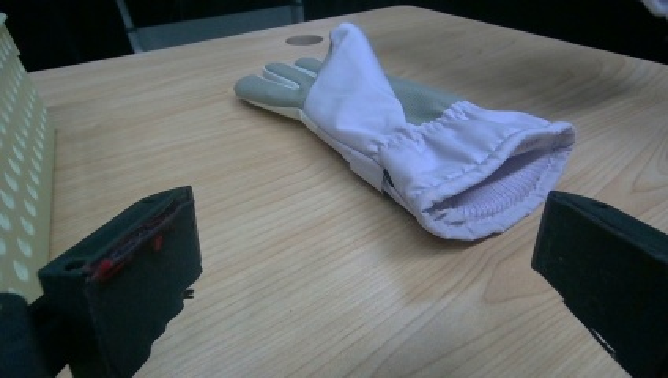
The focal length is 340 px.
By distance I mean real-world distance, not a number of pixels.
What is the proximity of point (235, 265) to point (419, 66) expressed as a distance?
0.951ft

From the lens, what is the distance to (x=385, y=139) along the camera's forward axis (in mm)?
186

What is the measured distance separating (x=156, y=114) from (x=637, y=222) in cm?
31.5

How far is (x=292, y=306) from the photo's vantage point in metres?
0.142

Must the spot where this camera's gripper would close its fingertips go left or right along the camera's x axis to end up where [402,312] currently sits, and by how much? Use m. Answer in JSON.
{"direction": "right", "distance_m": 0.018}

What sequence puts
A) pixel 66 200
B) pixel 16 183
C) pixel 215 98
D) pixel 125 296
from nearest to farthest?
pixel 125 296 < pixel 16 183 < pixel 66 200 < pixel 215 98

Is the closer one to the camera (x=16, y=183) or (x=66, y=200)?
(x=16, y=183)

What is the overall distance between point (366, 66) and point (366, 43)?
0.098ft

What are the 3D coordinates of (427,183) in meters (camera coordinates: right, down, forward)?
(0.044, -0.002, 0.157)

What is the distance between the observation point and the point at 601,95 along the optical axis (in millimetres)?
291

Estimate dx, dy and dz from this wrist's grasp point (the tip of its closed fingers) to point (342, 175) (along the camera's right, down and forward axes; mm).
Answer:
(-4, -15, 102)

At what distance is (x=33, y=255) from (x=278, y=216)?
0.109 metres

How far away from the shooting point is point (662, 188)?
0.637 feet

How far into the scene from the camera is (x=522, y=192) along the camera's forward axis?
0.587 ft

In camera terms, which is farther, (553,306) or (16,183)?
(16,183)

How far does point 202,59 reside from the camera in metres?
0.405

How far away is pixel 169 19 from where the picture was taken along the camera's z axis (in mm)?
845

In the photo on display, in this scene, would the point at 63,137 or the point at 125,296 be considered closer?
the point at 125,296

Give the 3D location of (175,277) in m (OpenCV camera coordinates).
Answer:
(-0.035, 0.020, 0.077)

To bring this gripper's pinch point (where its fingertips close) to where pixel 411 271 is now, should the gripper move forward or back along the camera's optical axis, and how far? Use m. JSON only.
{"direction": "forward", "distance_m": 0.043}

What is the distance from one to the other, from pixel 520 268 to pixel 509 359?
0.046 meters

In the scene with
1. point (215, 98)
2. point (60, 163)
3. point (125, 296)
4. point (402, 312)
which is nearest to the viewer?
point (125, 296)

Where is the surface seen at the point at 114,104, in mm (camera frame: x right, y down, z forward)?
(-199, -76, 308)

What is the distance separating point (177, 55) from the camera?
1.364ft

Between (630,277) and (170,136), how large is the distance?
0.271 m

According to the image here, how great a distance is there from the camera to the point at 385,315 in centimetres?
13.8

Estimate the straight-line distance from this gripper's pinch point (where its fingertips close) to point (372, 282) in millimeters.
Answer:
53
